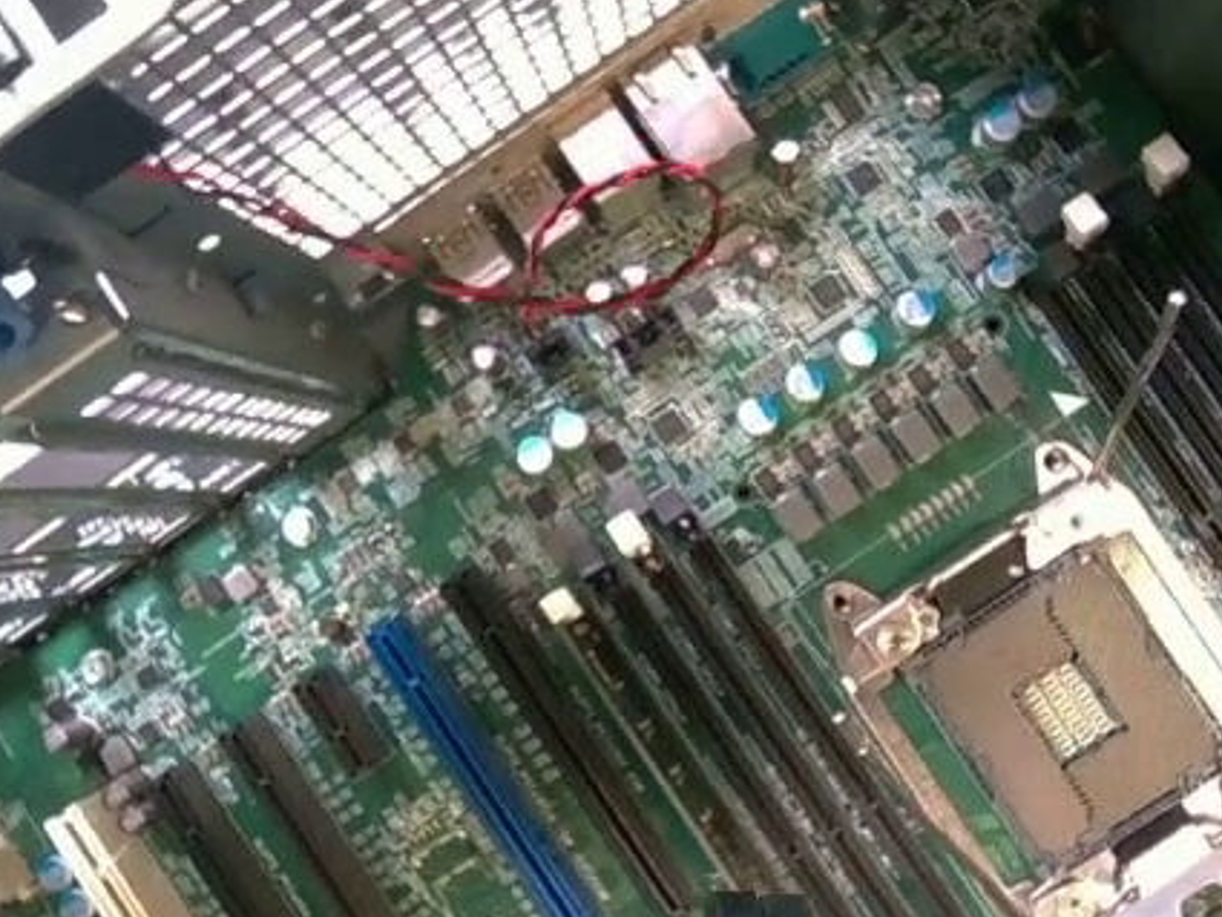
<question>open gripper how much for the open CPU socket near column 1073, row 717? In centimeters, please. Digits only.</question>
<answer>7.7</answer>
